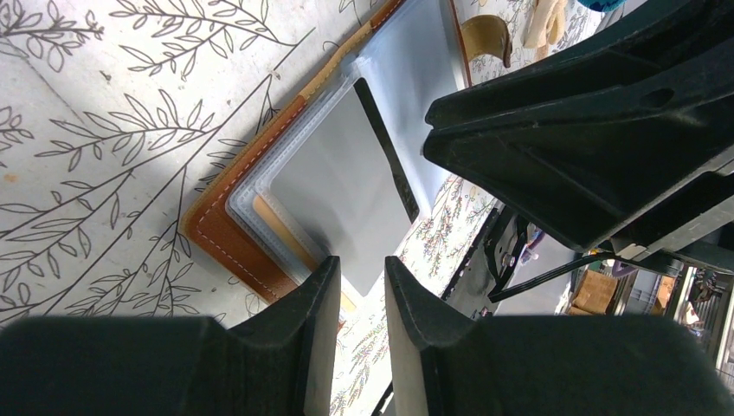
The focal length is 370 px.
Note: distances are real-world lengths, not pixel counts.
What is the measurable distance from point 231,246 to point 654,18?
16.7 centimetres

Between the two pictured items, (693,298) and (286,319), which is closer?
(286,319)

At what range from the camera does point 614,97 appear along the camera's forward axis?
0.399ft

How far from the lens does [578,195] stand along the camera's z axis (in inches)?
5.86

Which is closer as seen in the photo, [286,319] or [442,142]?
[286,319]

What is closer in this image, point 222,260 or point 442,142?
point 222,260

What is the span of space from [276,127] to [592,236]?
5.06 inches

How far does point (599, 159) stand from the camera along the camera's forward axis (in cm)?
13.7

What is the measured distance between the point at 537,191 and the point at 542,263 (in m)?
0.369

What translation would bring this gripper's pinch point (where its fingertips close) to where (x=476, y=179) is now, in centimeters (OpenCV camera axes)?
(4.7, -3.2, 0.7)

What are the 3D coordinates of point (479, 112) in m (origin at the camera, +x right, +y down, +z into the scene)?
(0.048, -0.044, 0.162)

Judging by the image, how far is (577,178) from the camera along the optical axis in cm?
14.2

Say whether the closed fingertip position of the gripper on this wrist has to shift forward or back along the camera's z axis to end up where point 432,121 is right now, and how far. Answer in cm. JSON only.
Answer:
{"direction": "forward", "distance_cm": 2.0}

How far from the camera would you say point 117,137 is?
92 millimetres

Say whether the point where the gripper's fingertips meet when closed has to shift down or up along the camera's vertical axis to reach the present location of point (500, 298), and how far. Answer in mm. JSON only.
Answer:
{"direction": "down", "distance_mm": 55}

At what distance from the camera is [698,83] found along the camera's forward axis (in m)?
0.107

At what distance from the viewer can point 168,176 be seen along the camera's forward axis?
0.341 ft

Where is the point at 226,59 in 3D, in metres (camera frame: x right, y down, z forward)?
(-0.041, -0.044, 0.108)

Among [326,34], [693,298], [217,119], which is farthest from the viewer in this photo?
[693,298]

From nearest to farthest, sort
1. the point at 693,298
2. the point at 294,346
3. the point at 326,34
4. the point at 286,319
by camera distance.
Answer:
the point at 294,346 < the point at 286,319 < the point at 326,34 < the point at 693,298

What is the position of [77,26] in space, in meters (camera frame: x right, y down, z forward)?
(-0.064, -0.041, 0.081)

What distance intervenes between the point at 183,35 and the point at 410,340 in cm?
9.4

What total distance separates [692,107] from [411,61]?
0.100 meters

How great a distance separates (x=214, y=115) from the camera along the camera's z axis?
109 mm

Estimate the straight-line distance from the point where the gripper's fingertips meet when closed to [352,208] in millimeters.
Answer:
21

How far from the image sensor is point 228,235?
116 millimetres

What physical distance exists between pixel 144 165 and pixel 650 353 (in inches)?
4.33
